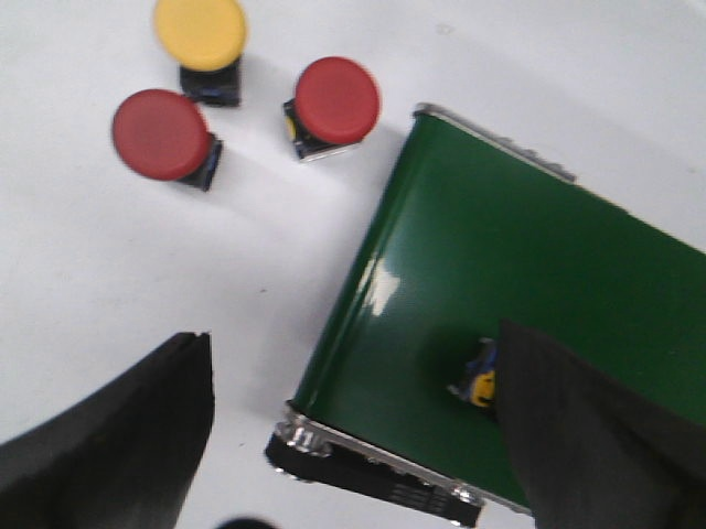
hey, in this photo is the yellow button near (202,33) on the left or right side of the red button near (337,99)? left
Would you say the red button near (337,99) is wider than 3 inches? No
